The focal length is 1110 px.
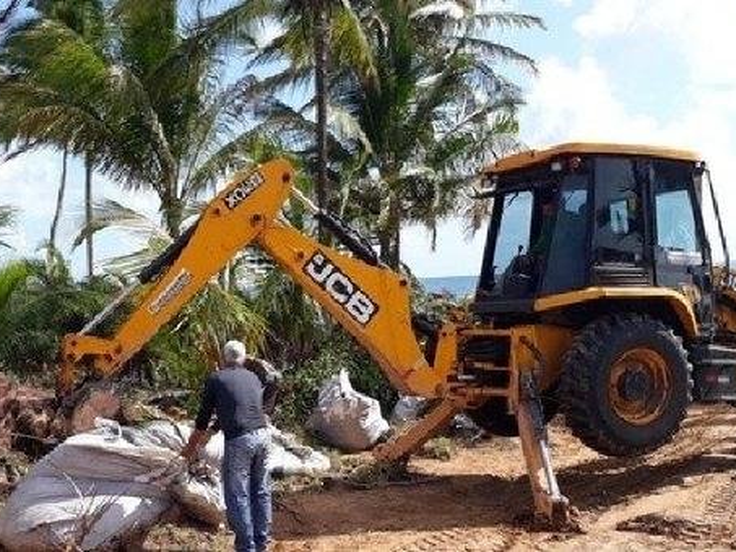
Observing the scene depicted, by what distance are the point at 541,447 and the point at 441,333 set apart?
4.70 ft

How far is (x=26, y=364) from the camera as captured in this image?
1500 cm

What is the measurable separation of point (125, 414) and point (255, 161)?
749 cm

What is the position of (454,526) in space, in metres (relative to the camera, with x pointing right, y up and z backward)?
(0.65, -1.90, -8.44)

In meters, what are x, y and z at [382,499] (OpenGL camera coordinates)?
(0.12, -1.89, -9.41)

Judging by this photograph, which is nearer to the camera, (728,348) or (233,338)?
(728,348)

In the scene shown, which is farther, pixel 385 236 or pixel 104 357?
pixel 385 236

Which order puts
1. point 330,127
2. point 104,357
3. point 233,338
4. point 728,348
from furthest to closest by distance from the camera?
1. point 330,127
2. point 233,338
3. point 728,348
4. point 104,357

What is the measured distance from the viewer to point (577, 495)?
956 cm

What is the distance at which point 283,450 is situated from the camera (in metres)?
10.2

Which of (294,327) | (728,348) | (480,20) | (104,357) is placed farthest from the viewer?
(480,20)

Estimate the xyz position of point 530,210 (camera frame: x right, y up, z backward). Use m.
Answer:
(1.42, 0.58, -9.79)

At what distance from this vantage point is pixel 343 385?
39.4 feet

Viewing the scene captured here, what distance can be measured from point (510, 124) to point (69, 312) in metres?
10.4

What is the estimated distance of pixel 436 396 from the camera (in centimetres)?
951

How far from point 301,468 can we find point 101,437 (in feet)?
9.50

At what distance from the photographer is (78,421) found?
835cm

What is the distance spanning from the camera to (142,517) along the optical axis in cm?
724

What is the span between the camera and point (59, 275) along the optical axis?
689 inches

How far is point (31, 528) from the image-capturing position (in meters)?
6.85

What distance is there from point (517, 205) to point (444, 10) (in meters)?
13.7

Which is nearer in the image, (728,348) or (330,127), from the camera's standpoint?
(728,348)

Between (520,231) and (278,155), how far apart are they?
8385mm
